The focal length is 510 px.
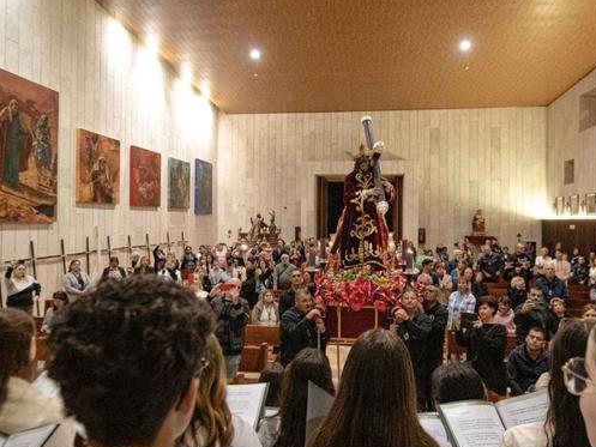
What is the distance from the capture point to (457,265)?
13.1 meters

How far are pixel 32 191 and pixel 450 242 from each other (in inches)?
644

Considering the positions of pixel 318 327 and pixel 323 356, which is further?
pixel 318 327

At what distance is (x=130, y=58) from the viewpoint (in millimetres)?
13937

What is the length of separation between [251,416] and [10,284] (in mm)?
7978

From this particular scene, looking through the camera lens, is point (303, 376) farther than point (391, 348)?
Yes

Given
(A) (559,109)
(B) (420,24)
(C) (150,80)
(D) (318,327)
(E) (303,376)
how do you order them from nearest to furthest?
(E) (303,376), (D) (318,327), (B) (420,24), (C) (150,80), (A) (559,109)

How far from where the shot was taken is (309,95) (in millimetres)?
19634

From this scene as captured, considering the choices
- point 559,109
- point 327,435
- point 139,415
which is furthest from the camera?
point 559,109

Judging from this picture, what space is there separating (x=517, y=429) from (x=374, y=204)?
8240 millimetres

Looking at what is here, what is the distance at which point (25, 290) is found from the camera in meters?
8.87

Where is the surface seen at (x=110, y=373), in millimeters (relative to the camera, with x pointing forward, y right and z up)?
(907, -323, -259)

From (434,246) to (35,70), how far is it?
16469mm

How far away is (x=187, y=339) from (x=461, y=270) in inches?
441

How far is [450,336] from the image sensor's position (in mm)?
6535

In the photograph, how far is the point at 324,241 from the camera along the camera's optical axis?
42.6ft

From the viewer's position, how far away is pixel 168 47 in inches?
589

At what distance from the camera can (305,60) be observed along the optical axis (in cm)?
1569

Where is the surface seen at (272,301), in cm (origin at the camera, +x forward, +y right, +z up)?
(780, -37, -118)

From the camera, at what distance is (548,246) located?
19.9 metres

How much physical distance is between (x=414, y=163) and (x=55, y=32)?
1459cm

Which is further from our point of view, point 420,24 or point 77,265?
point 420,24

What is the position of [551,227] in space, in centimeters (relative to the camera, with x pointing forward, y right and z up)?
(1979, 993, -14)
